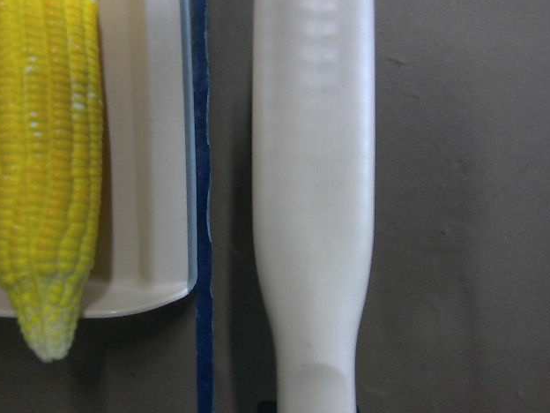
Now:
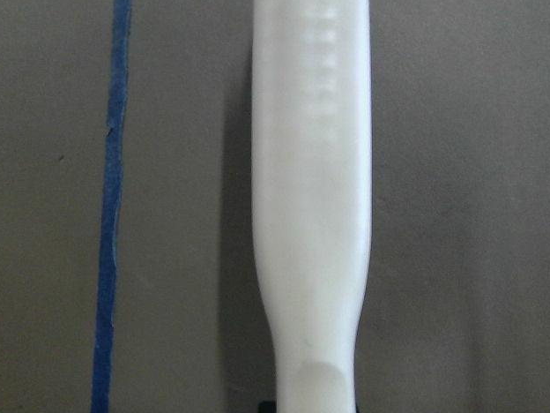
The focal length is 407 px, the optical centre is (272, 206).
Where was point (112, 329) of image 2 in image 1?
[211, 300]
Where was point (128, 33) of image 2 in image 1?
[206, 28]
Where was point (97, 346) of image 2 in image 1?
[199, 316]
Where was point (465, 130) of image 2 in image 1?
[536, 89]
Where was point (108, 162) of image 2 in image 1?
[197, 148]
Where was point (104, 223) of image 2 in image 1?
[197, 204]
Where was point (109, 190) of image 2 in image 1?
[200, 173]
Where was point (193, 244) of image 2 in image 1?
hidden
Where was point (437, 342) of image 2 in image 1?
[521, 294]
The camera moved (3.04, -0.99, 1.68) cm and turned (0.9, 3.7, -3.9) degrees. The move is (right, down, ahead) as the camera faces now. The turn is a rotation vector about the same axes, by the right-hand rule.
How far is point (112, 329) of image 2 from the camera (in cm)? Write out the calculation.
Match in image 1: (211, 300)
Lens distortion: small
Without the rotation = (211, 300) rotated by (-0.9, -3.7, 3.9) degrees = (177, 303)
Shift in x = 177 - 112 = 65 px
Pixels from centre = 177 - 272 = -95 px
Depth = (focal length · move right - pixels from centre · move ahead) / shift = (407 · 3.04 - (-95) · 1.68) / 65 = (1237.28 - (-159.6)) / 65 = 1396.88 / 65 = 21.5 cm
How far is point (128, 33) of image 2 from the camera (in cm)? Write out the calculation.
Match in image 1: (206, 28)
Lens distortion: small
Without the rotation = (206, 28) rotated by (-0.9, -3.7, 3.9) degrees = (191, 29)
Shift in x = 191 - 128 = 63 px
Pixels from centre = 191 - 272 = -81 px
Depth = (focal length · move right - pixels from centre · move ahead) / shift = (407 · 3.04 - (-81) · 1.68) / 63 = (1237.28 - (-136.08)) / 63 = 1373.36 / 63 = 21.8 cm
